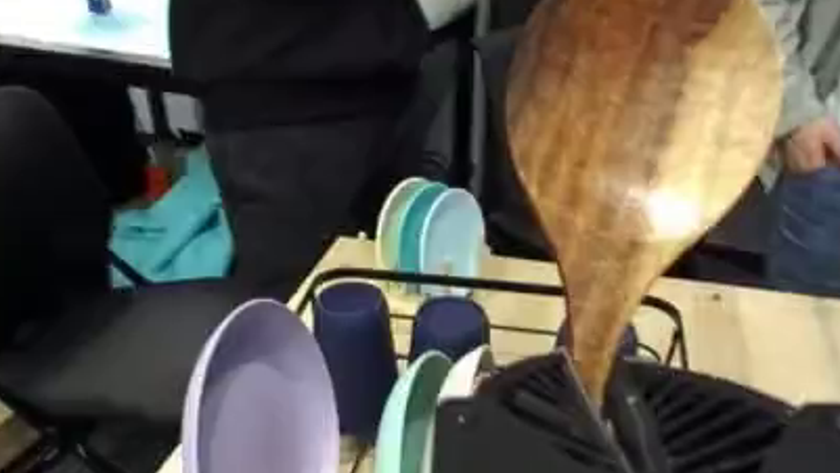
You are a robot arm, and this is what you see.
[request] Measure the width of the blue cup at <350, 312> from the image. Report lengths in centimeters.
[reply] 5.1 centimeters
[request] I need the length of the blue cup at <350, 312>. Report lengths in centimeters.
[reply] 12.5 centimeters
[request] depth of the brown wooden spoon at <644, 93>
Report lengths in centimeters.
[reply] 19.5 centimeters
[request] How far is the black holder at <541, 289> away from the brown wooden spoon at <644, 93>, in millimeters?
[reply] 447 millimeters
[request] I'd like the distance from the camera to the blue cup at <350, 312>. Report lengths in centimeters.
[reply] 55.0 centimeters
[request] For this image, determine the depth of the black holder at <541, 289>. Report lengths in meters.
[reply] 0.638 meters
